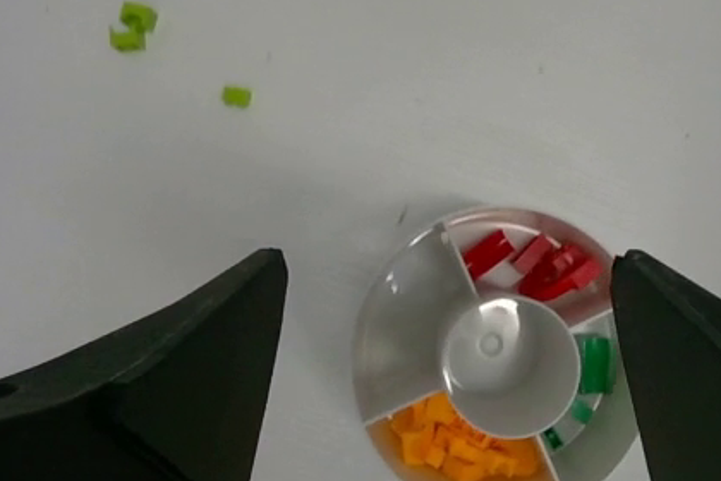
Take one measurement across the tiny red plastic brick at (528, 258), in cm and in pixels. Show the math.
True size ≈ 2.5 cm
Edges: (517, 270), (549, 238)
Apparent size = sqrt((549 - 517)^2 + (270 - 238)^2) = 45 px
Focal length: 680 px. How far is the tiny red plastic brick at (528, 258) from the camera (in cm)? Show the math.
Depth = focal length * true size / apparent size = 680 * 2.5 / 45 = 37.8 cm
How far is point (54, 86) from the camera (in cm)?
42.2
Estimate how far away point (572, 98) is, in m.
0.440
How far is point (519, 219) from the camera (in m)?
0.354
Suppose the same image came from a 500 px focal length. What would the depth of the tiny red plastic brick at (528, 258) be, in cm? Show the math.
Depth = focal length * true size / apparent size = 500 * 2.5 / 45 = 27.8 cm
